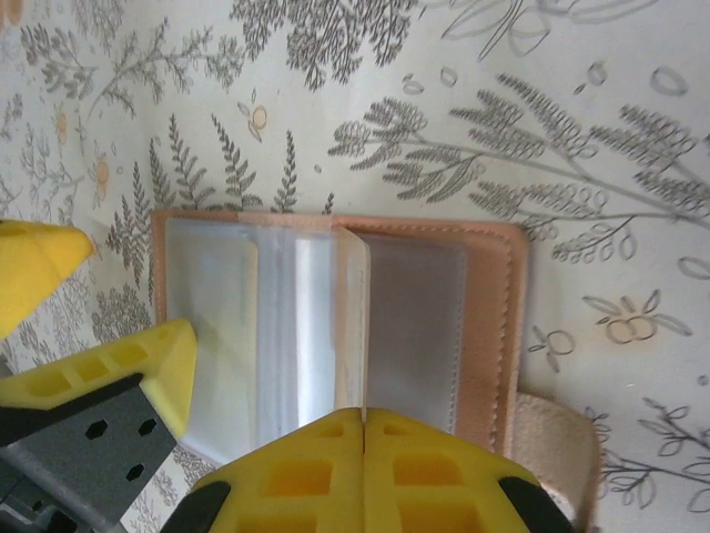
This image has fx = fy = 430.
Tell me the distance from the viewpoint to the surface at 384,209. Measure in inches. Depth: 4.9in.
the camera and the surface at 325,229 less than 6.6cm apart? no
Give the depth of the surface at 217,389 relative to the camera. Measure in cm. 17.6cm.
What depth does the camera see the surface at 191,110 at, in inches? That's 7.0in.
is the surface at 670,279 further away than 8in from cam no
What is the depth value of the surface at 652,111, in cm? 8.6cm from the camera.
